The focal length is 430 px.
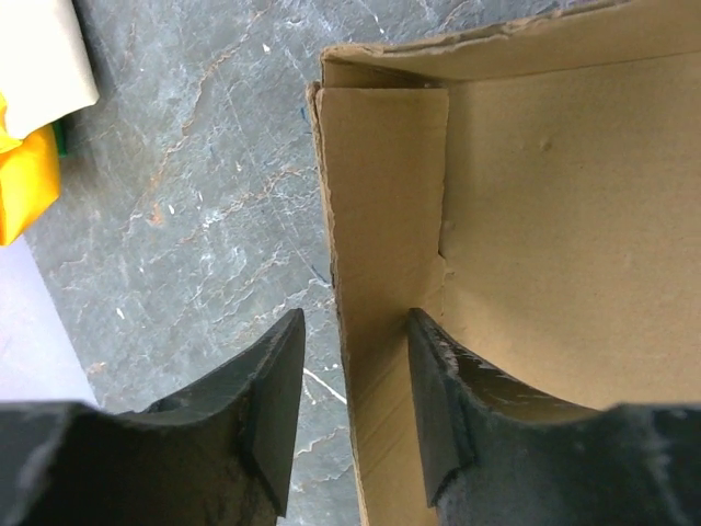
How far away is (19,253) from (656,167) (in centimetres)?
58.8

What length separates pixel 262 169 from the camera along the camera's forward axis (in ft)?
0.668

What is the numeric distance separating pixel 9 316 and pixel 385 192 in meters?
0.528

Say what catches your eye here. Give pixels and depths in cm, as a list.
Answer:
- paper box (548, 219): 13.3 cm

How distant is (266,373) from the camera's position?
0.092m

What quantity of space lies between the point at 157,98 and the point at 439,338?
0.210 metres

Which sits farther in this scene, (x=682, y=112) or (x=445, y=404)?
(x=682, y=112)

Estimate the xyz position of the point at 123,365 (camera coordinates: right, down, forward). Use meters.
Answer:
(-0.211, 0.093, 0.382)

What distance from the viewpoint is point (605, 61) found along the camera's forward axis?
0.354 ft

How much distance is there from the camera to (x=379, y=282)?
12.7 centimetres

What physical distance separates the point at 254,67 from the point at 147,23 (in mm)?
80

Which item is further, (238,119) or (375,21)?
(238,119)

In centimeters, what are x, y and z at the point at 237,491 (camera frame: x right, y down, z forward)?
(-1.7, 3.3, 6.0)

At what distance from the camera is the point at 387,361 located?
0.455ft

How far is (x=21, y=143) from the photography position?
24.1cm

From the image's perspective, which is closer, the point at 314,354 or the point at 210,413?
the point at 210,413

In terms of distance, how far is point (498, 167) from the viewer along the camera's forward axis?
136mm

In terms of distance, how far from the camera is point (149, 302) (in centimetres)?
31.3
